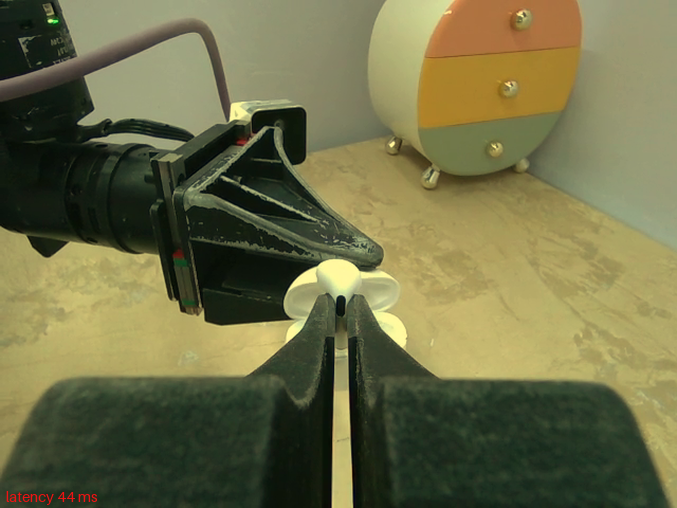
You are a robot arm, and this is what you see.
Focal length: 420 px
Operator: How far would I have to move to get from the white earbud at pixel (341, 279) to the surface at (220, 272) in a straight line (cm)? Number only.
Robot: 7.3
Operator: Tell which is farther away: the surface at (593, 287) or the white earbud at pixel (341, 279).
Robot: surface at (593, 287)
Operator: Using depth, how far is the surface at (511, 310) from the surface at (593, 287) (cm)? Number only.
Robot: 10.0
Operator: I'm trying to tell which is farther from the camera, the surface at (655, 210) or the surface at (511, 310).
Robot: surface at (655, 210)
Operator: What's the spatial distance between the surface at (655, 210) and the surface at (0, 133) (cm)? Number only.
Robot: 62.3
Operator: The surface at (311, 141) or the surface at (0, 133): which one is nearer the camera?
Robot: surface at (0, 133)
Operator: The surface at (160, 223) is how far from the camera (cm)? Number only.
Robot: 17.5
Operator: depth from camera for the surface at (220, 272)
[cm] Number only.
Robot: 19.2
